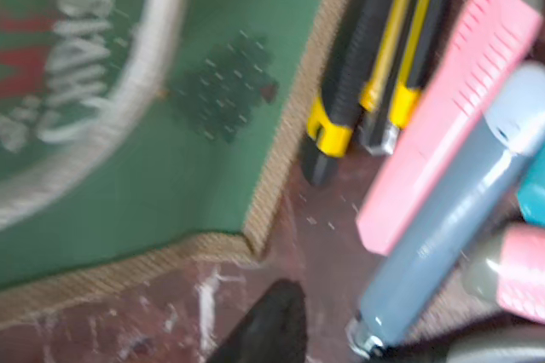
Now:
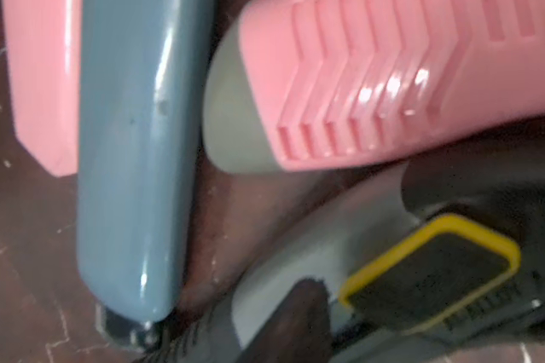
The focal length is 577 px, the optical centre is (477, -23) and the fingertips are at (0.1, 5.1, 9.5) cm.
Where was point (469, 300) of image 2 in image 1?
out of view
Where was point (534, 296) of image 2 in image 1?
out of view
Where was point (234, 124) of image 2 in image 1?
[485, 276]
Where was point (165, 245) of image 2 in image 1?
[415, 310]
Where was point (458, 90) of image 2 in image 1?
out of view
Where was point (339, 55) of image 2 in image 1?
out of view
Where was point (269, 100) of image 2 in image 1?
[506, 275]
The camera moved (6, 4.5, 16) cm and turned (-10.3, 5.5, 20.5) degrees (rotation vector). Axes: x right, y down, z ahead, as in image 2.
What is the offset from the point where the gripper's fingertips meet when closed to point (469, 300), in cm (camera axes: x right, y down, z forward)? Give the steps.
In image 1: out of view, so can't triangulate
Estimated depth ≈ 9.4 cm
Right of the camera ≈ -0.1 cm
Down from the camera ≈ 4.9 cm
From the fingertips = (right, down, depth) − fingertips = (-0.1, 4.9, 9.4) − (0.1, 5.1, 9.5) = (-0.2, -0.2, -0.1) cm
Between the fingers? yes
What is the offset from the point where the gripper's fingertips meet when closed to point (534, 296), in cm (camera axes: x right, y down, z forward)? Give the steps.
In image 1: out of view, so can't triangulate
Estimated depth ≈ 9.2 cm
Right of the camera ≈ 0.9 cm
Down from the camera ≈ 4.8 cm
From the fingertips = (right, down, depth) − fingertips = (0.9, 4.8, 9.2) − (0.1, 5.1, 9.5) = (0.8, -0.3, -0.3) cm
Between the fingers? yes
